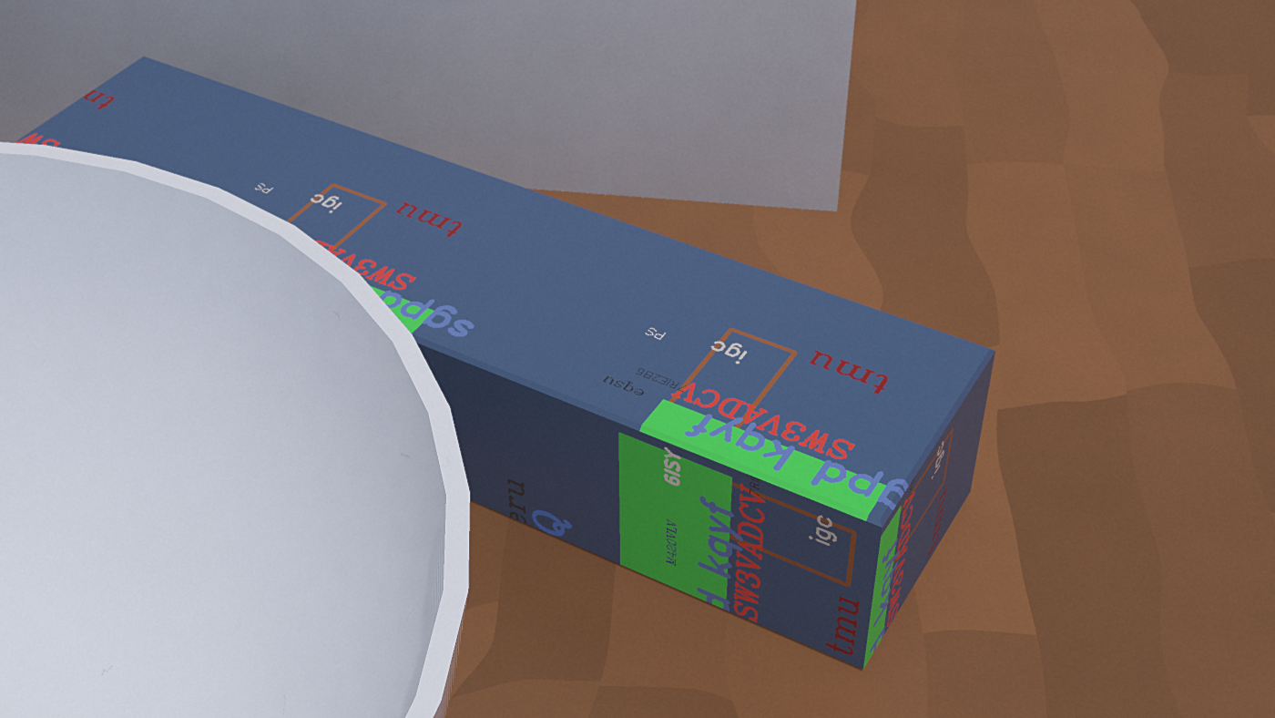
Q: How far back from the lens is the box seen at x=612, y=364?
A: 30.0 centimeters
Q: How far back from the lens is pixel x=465, y=356?
A: 30.2 centimeters
Q: How far back from the lens is pixel x=7, y=484?
A: 29.6 centimeters
Q: How far back from the lens is pixel x=483, y=670?
A: 29.6 centimeters
Q: How far back from the lens is pixel x=741, y=476?
A: 28.2 centimeters
Q: How far back from the lens is pixel x=994, y=374?
A: 35.3 centimeters
Q: Work out how far pixel x=307, y=699 is from the camera's viewpoint.
A: 26.2 centimeters
Q: Find the real distance, not the image one, between pixel x=190, y=618 and the box seen at x=612, y=364.
A: 8.2 centimeters
